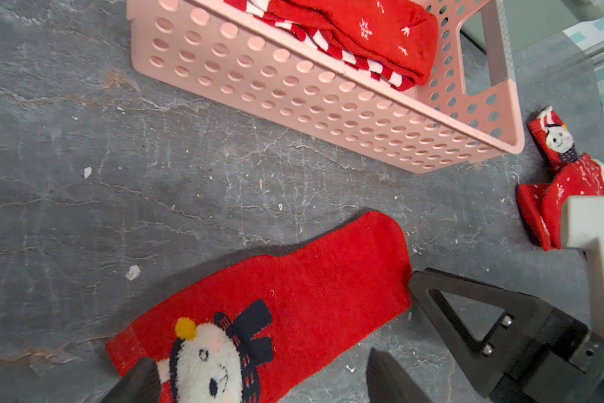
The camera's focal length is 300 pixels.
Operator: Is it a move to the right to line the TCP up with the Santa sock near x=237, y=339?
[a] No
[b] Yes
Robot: [a] No
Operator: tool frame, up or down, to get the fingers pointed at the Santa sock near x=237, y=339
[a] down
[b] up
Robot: [a] down
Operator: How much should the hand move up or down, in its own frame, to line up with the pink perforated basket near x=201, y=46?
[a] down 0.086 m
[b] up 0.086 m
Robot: [b] up 0.086 m
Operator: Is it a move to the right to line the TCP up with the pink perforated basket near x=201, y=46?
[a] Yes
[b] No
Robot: [b] No
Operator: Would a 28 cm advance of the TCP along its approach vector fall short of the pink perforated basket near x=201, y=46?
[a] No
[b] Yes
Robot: [a] No
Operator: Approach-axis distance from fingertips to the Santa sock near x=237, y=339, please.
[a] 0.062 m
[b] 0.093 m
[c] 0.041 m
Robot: [a] 0.062 m
